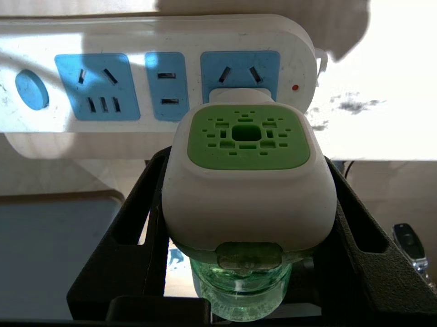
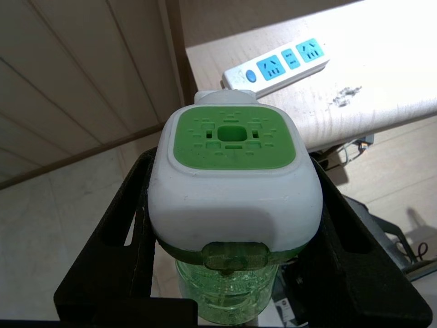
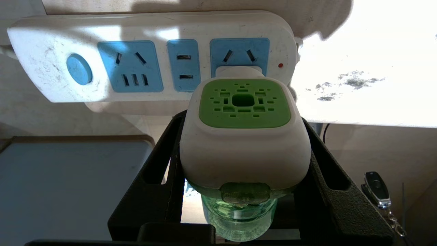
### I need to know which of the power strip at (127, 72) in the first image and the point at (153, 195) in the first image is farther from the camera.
power strip at (127, 72) in the first image

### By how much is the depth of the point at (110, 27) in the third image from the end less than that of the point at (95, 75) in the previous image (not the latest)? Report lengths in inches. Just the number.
24.0

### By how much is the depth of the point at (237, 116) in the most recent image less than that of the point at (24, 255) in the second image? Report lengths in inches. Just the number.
40.9

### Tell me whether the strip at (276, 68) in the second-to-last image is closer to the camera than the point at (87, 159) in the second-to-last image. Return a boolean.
True

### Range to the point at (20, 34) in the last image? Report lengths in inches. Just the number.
4.8

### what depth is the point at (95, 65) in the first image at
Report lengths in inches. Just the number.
5.0

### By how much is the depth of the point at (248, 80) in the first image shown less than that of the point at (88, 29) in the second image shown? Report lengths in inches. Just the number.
18.3

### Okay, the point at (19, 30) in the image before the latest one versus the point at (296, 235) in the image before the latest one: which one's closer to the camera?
point at (296, 235) in the image before the latest one

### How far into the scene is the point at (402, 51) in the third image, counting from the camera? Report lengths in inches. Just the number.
6.4

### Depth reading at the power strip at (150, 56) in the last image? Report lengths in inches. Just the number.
5.1

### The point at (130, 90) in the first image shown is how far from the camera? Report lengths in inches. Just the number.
5.3

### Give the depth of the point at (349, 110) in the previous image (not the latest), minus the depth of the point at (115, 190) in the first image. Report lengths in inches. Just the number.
-30.8

